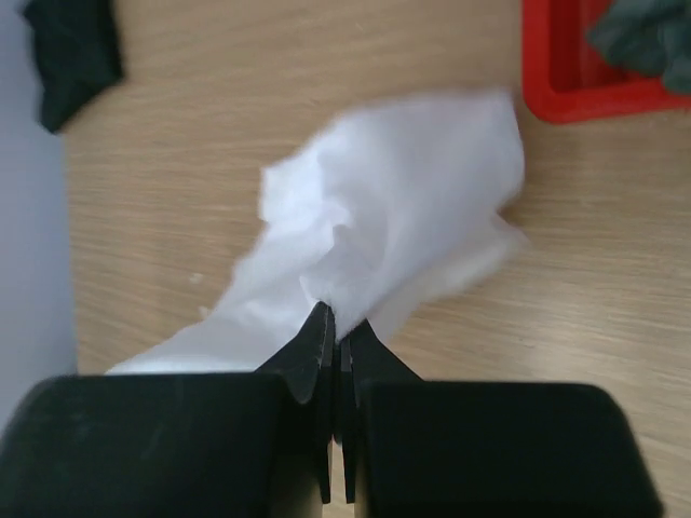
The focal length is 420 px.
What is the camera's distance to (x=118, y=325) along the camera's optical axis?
61.9 cm

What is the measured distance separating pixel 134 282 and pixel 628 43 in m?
0.585

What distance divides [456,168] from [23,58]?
76.4 centimetres

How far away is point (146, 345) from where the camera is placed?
1.912ft

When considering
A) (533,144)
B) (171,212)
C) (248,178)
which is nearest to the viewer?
(533,144)

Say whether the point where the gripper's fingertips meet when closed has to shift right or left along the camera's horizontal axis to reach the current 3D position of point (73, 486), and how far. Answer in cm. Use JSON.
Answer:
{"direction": "left", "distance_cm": 1.7}

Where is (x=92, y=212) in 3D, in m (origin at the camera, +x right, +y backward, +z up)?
(-0.375, -0.617, 0.068)

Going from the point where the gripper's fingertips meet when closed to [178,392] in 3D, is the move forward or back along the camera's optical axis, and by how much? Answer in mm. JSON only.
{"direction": "back", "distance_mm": 115}

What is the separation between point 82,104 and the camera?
0.587 m

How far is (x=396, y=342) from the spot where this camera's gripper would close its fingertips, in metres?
0.222

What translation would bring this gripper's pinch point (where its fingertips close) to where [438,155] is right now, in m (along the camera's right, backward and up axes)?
(0.055, -0.091, 0.076)

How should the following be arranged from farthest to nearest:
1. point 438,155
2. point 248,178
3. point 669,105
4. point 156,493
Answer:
point 248,178 > point 438,155 > point 669,105 > point 156,493

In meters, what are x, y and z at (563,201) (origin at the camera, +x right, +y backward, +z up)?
(0.142, -0.276, 0.038)

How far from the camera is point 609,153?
0.258 meters

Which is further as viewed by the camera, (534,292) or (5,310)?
(5,310)

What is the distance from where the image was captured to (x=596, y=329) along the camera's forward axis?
0.903 ft

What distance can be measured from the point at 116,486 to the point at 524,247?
29.9 cm

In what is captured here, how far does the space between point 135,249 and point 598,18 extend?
0.554m

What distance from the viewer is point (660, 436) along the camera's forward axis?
10.35 inches

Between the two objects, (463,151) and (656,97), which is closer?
(656,97)

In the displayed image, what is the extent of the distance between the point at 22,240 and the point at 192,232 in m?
0.413

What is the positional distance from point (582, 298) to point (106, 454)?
301 millimetres

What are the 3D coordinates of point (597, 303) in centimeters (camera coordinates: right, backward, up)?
(16.3, -27.3, -2.9)

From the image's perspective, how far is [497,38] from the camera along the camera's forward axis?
0.932ft

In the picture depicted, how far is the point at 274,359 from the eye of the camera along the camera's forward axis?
0.290 feet

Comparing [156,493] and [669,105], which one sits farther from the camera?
[669,105]

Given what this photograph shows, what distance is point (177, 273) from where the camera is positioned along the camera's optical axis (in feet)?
1.703
